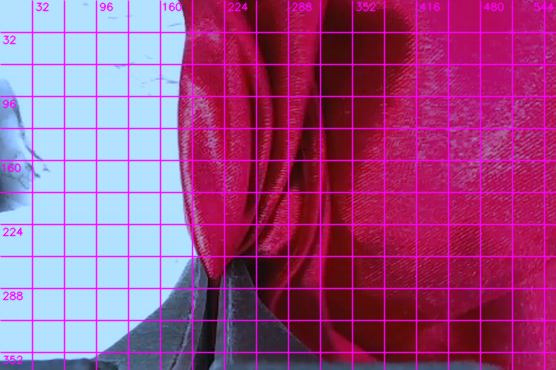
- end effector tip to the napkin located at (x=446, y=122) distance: 74 millimeters
